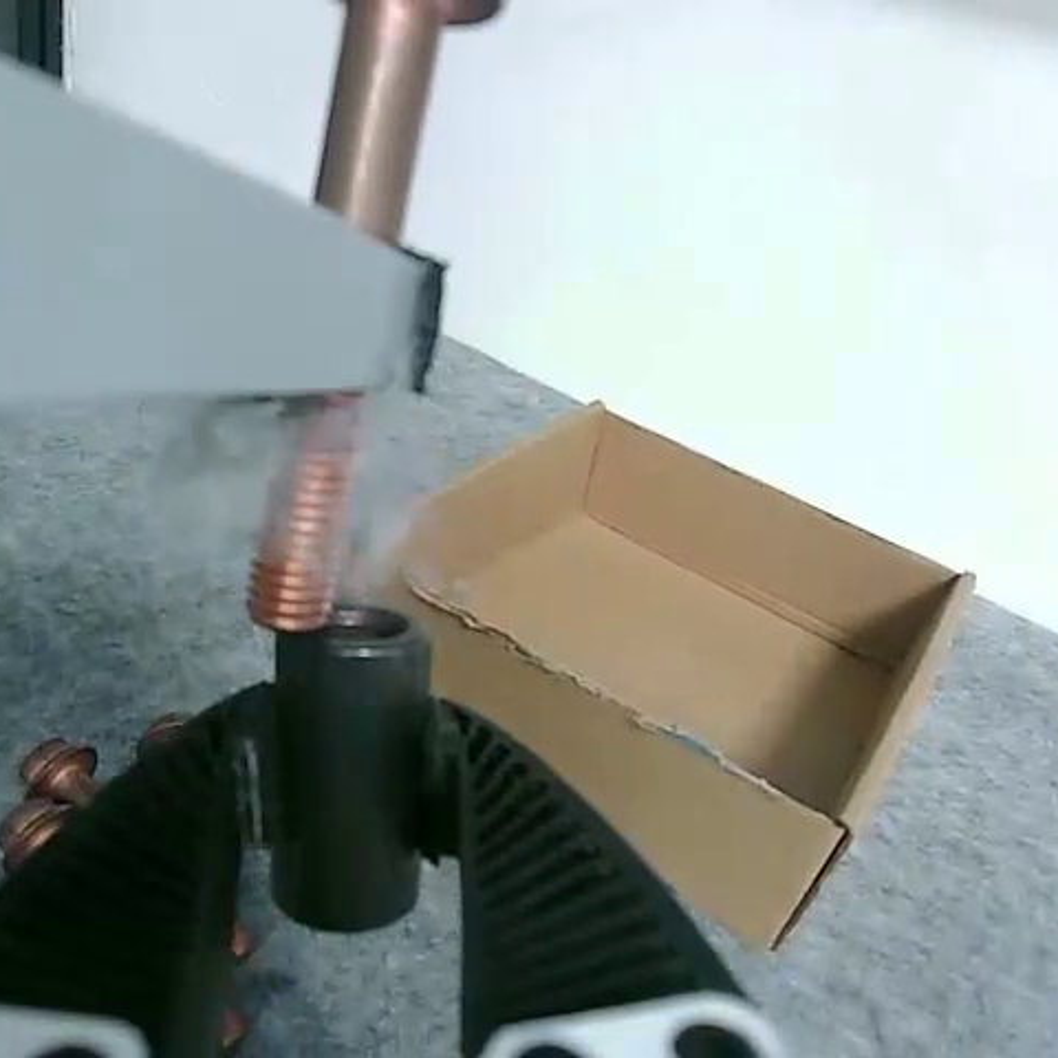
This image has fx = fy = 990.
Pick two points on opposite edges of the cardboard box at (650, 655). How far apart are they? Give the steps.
True span ~ 14.7 cm
Endpoints: (410, 538), (887, 771)
Span in the image = sqrt((887 - 410)**2 + (771 - 538)**2) = 531 px
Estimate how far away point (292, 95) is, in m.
0.579
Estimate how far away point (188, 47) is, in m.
0.619
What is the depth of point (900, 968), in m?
0.259
